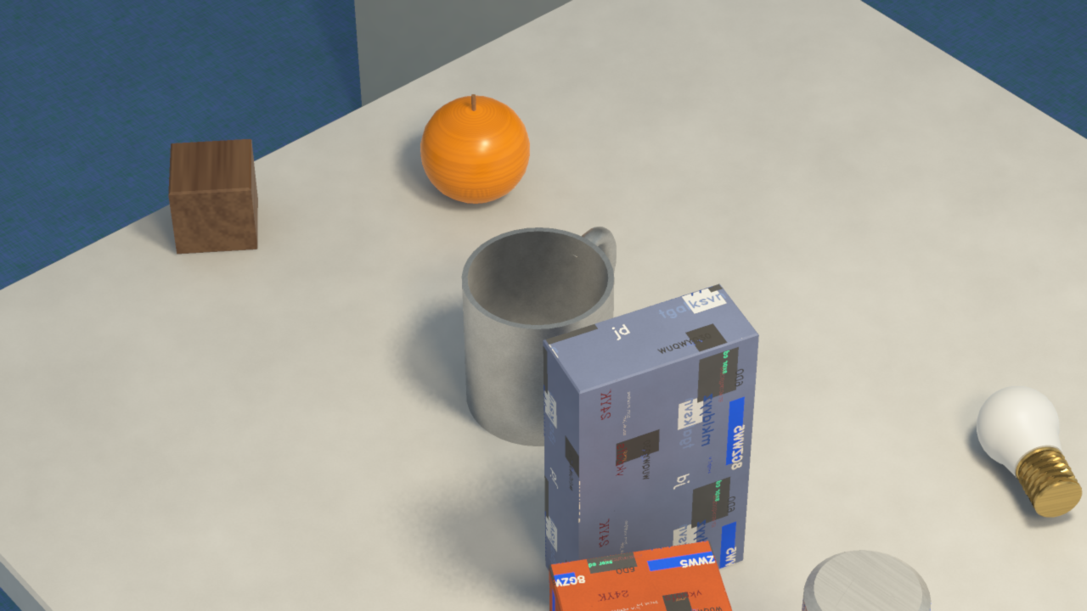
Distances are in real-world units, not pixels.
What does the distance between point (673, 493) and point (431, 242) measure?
29.5 centimetres

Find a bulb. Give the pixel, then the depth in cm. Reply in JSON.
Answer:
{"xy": [1029, 447], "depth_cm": 123.3}

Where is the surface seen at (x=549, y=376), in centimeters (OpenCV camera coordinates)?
(0.3, 3.2, 112.4)

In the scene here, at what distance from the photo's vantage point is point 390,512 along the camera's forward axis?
4.096 ft

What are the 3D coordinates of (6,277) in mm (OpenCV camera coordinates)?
(-592, -30, 2729)

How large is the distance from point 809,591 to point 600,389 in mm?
134

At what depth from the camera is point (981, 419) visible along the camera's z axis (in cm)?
125.5

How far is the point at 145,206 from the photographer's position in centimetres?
281.7

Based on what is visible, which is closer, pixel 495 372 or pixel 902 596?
pixel 902 596

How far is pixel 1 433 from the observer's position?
50.87 inches

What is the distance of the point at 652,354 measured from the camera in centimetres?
110.9

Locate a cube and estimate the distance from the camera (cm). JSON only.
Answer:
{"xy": [213, 196], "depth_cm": 136.8}

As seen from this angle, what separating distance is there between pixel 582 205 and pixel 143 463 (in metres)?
0.306

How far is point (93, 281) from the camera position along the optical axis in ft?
4.525

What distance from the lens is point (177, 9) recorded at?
3.098 meters

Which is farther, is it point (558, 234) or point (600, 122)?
point (600, 122)

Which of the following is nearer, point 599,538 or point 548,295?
point 599,538

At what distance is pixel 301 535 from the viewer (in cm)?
123.7

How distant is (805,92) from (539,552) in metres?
0.404
